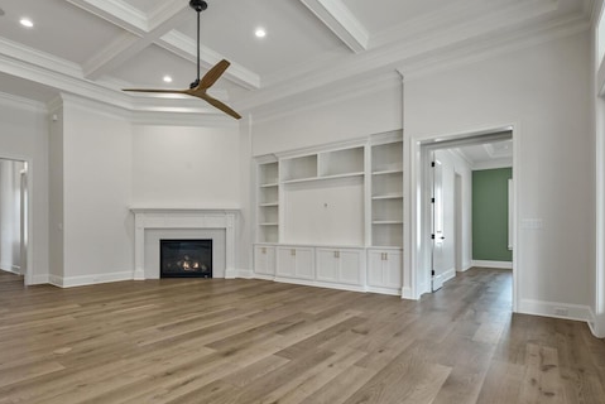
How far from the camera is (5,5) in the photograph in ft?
12.6

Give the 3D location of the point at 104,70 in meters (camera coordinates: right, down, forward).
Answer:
(-2.99, -1.96, 5.15)

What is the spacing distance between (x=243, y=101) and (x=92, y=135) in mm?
2735

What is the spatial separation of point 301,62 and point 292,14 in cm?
123

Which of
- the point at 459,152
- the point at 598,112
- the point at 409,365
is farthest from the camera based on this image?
the point at 459,152

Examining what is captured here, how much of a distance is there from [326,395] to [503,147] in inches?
303

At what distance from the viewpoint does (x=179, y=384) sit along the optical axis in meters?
2.06

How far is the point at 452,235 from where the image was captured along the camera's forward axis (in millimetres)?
7507

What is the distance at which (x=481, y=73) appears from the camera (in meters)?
4.52

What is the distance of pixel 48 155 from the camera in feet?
19.6

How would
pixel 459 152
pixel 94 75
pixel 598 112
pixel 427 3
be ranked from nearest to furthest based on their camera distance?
pixel 598 112 < pixel 427 3 < pixel 94 75 < pixel 459 152

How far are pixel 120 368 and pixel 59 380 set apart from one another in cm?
36

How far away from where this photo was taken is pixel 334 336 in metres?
3.10

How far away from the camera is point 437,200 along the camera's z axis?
625 centimetres

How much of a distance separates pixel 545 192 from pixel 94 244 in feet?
21.8

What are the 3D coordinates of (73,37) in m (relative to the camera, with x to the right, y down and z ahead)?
(-3.02, -2.16, 4.53)

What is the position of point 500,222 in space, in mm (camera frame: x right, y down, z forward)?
(4845, 558, 8999)

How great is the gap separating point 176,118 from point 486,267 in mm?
8021

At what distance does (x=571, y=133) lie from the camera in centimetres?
399

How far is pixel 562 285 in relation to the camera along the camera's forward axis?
12.9 ft

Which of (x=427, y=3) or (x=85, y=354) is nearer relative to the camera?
(x=85, y=354)

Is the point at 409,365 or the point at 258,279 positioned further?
the point at 258,279

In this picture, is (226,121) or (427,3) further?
(226,121)
